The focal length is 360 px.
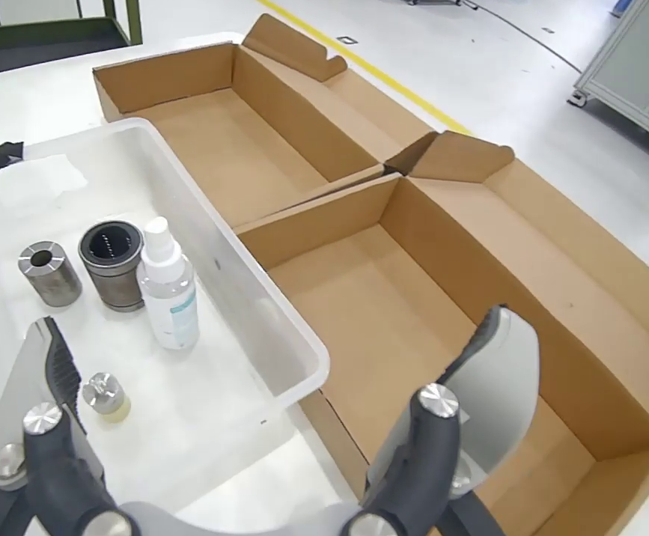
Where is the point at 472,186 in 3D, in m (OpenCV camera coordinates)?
(0.190, -0.106, 0.510)

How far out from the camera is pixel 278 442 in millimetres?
272

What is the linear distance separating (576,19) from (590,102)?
227.4 centimetres

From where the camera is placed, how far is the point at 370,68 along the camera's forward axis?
7.483 feet

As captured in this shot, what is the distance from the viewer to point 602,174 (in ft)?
6.974

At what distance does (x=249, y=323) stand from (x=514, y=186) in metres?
0.442

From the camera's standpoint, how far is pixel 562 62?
10.370ft

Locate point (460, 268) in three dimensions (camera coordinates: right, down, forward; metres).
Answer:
(0.133, 0.001, 0.385)

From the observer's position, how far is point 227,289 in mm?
296

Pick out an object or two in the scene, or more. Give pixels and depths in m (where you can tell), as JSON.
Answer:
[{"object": "grey metal cylinder", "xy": [49, 275], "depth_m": 0.258}, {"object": "black ringed bearing", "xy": [112, 267], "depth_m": 0.253}, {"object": "small clear spray bottle", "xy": [168, 295]}]

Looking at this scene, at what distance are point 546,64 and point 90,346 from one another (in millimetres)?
3740

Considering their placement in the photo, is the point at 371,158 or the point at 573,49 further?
the point at 573,49

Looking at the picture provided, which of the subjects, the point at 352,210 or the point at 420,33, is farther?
the point at 420,33

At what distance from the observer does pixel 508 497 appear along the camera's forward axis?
29.1 cm

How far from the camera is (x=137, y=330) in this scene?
29.5cm

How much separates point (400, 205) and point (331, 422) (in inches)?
10.01

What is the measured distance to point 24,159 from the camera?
268mm

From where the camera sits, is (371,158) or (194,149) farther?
(194,149)
